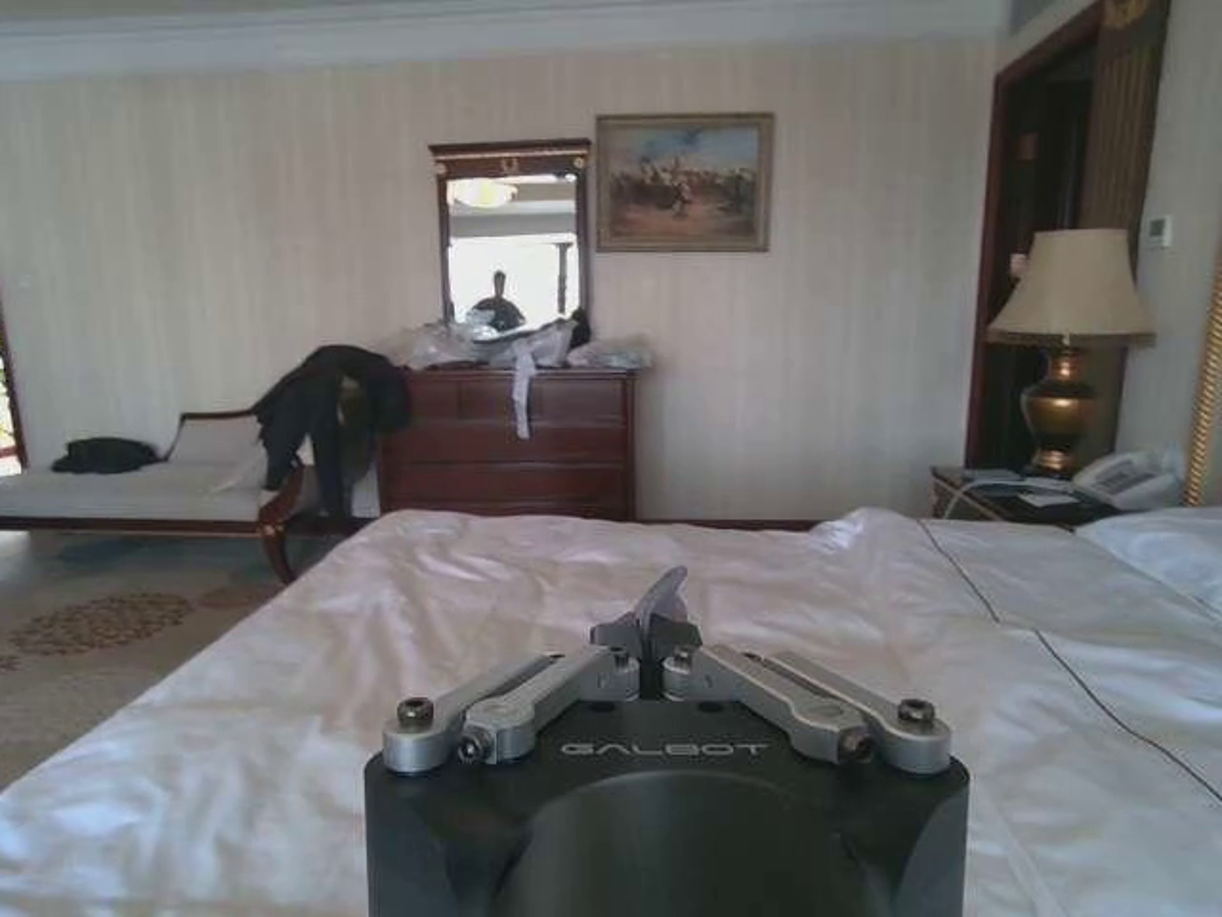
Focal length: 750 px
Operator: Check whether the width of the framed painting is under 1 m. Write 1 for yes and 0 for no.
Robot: 1
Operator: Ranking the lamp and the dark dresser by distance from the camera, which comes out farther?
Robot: dark dresser
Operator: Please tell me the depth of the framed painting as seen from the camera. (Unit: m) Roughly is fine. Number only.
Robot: 3.5
